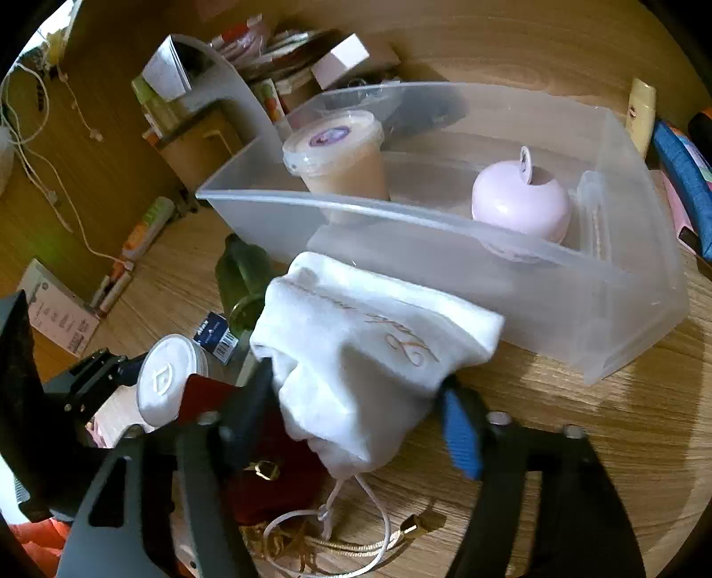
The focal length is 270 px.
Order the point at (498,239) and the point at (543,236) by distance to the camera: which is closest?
the point at (498,239)
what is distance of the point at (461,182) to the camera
roughly 18.9 centimetres
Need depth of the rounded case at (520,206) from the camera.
roughly 11.2 centimetres
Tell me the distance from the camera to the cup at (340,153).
roughly 14.4 centimetres
